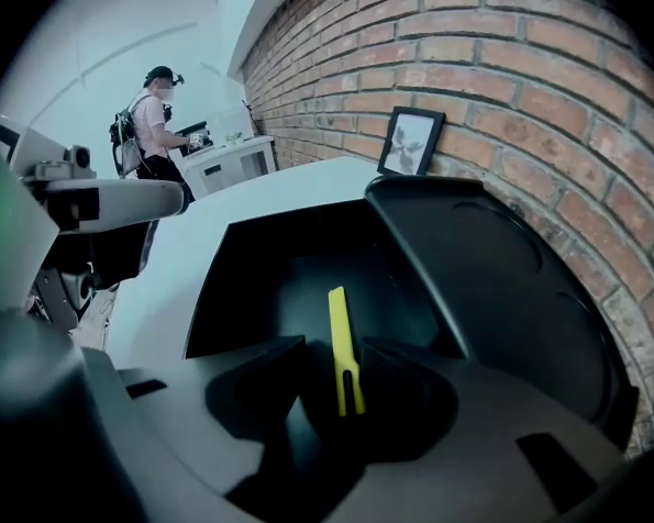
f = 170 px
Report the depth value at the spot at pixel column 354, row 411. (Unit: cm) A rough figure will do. Roughly 8cm.
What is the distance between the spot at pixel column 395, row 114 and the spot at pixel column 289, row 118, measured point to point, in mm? Roughly 653mm.
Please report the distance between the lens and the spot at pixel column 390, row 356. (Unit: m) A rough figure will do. Roughly 0.07m.
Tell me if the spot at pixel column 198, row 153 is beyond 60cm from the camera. Yes.
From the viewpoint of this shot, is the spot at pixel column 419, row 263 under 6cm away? No.
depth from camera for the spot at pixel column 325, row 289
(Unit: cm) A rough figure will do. Roughly 14cm.
